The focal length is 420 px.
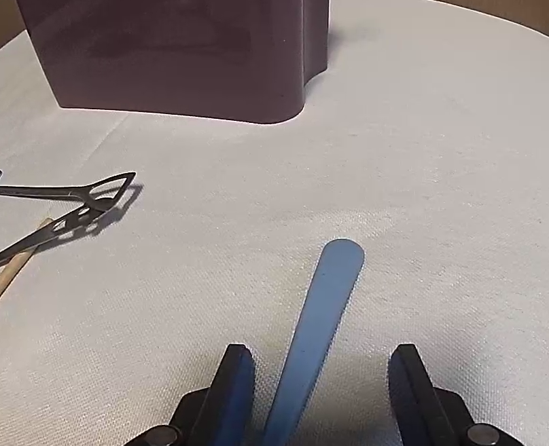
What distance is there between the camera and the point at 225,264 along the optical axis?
150 millimetres

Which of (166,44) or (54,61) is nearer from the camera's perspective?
(166,44)

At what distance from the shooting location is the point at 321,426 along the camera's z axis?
0.108m

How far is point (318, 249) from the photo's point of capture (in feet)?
0.494

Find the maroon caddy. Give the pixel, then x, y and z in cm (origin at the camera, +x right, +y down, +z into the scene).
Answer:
(181, 20), at (-4.5, -9.5, 17.7)

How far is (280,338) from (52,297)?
3.63 inches

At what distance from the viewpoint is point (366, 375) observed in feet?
0.383

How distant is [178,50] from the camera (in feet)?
0.628

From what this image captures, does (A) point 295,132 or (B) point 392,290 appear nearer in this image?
(B) point 392,290

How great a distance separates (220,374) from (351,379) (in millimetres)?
41

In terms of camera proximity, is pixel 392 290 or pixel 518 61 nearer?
pixel 392 290

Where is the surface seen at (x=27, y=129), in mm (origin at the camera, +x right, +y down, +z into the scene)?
(-166, -64, 241)

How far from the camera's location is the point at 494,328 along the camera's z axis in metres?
0.121

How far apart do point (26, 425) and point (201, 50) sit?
0.174m

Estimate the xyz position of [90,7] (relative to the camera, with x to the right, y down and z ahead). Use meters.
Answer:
(-0.099, -0.114, 0.185)

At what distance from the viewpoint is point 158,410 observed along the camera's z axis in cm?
11.5

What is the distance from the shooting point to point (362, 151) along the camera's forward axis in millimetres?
186

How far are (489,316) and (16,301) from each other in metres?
0.181
